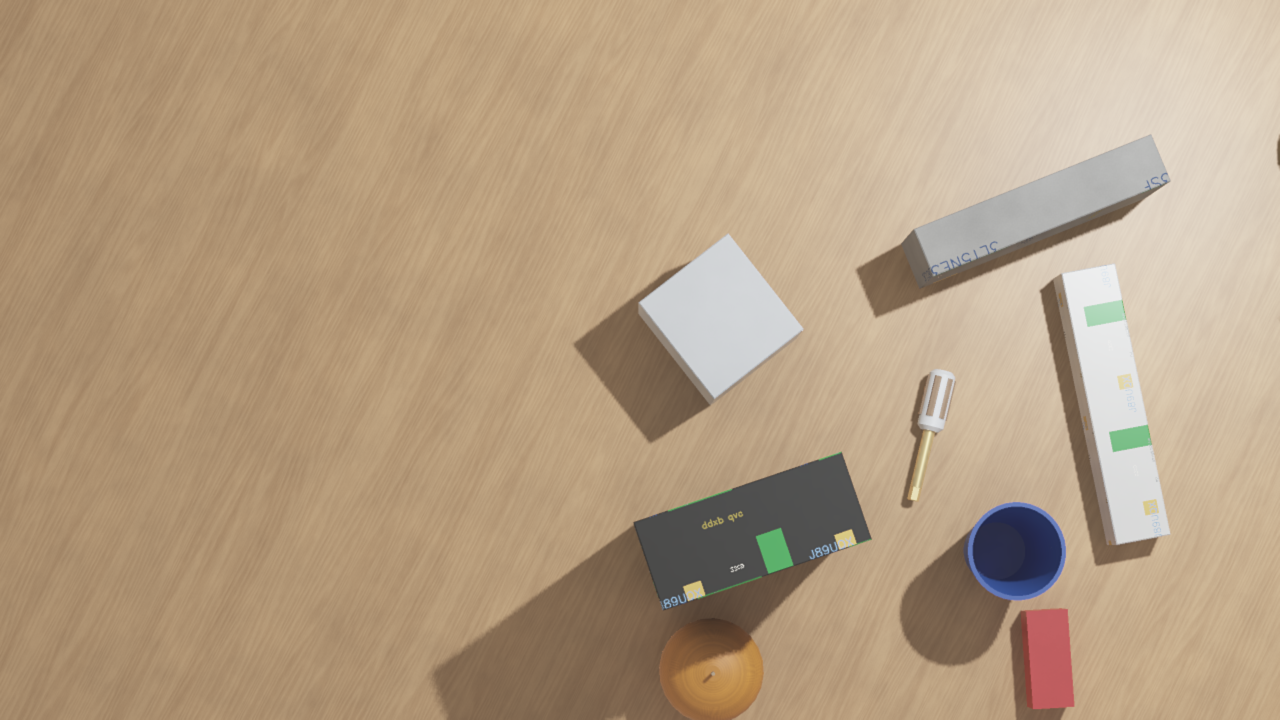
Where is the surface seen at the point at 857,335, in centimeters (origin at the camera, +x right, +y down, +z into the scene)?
(16.2, -1.8, 181.4)

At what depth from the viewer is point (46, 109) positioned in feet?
5.99

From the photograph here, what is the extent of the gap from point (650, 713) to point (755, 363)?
0.28m

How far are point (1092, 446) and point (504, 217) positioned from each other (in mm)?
467

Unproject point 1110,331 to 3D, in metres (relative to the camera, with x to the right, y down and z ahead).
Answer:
(0.344, -0.021, 1.777)

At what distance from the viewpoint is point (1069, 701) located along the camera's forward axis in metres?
1.77

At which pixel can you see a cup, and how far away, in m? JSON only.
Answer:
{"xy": [1016, 551], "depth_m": 1.798}

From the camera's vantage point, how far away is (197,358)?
1.81m

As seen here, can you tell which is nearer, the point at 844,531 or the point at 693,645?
the point at 844,531

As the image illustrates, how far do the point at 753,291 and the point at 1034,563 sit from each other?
28.6cm

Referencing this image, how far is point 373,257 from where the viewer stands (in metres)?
1.82

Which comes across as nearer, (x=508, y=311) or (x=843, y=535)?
(x=843, y=535)

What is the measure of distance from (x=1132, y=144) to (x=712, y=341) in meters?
0.33

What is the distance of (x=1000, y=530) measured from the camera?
1799 mm

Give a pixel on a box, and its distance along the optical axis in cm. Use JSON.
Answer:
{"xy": [752, 531], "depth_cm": 158.8}

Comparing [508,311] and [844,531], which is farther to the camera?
[508,311]

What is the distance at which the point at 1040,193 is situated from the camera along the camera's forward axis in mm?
1736

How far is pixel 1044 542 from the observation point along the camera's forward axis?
1744 mm

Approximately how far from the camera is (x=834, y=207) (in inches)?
71.70
